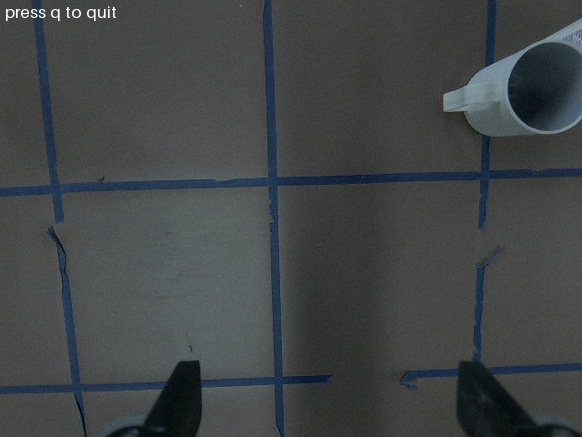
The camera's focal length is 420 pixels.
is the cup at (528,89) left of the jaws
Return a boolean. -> False
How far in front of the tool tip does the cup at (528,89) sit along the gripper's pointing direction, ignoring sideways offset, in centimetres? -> 31.3 centimetres
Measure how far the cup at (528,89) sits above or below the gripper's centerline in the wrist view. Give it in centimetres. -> Up by 16.7 centimetres
